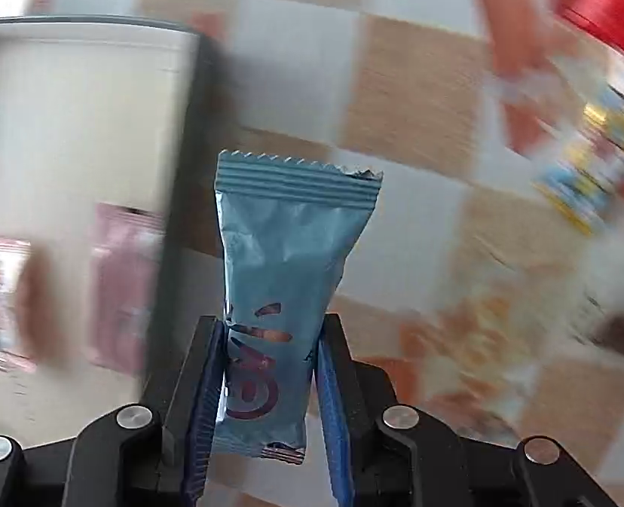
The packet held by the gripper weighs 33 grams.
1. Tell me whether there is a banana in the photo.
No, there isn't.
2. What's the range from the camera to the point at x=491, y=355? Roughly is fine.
The camera is 26 cm from the point at x=491, y=355.
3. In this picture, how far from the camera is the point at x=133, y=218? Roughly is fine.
Around 27 cm.
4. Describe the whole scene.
A black gripper with blue-lined fingers holds a light blue wrapped packet over a surface with a checked, patterned design. To the left is a pale-bottomed container with a dark rim holding pinkish packets. Other colourful items are blurred at the right edge.
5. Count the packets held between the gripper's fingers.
One packet.
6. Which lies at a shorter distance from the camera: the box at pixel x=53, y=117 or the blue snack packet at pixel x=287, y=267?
Closer: the blue snack packet
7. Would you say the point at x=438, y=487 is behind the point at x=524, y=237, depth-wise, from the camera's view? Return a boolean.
False
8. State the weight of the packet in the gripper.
The packet in the gripper weighs 33 grams.
